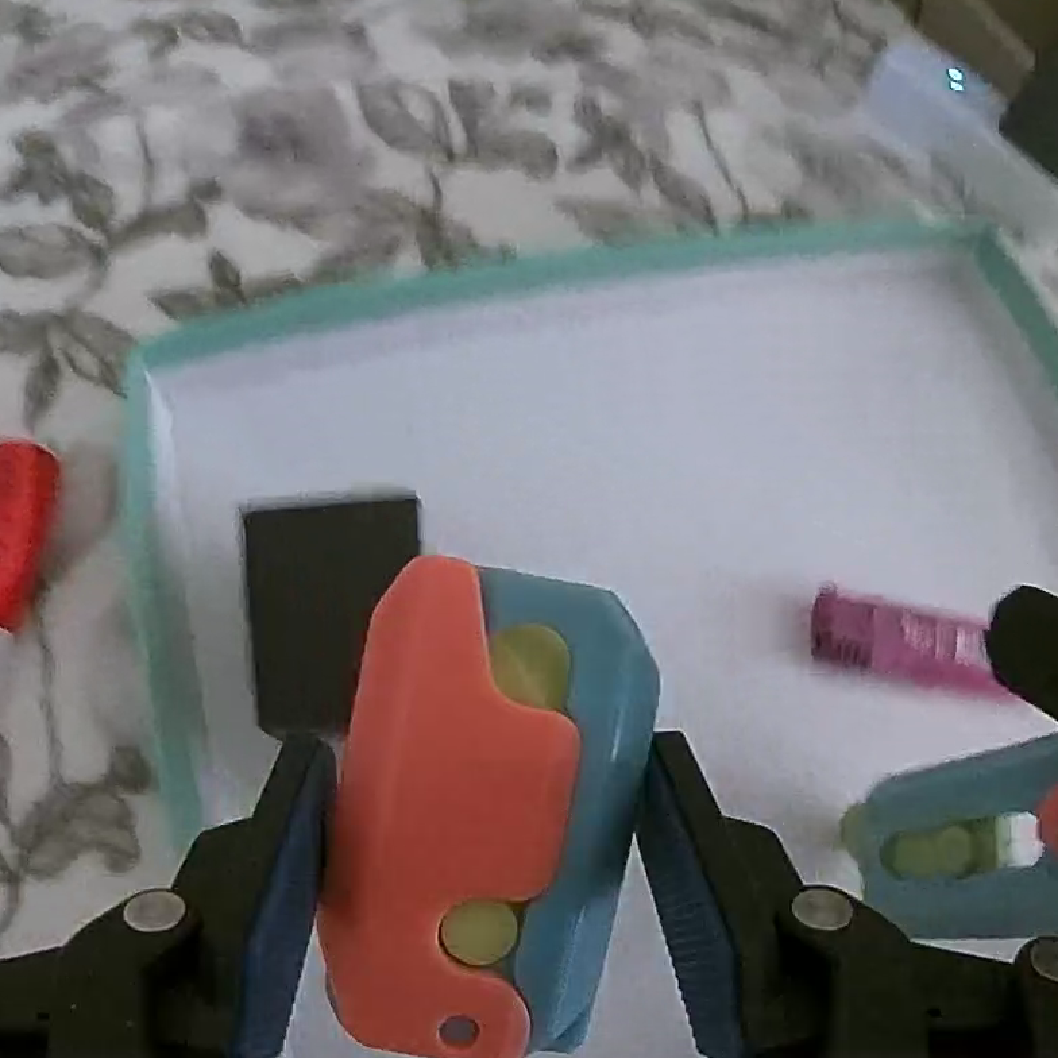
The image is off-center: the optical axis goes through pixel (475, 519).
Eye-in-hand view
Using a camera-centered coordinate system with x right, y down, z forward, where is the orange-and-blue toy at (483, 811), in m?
0.001, 0.034, 0.102

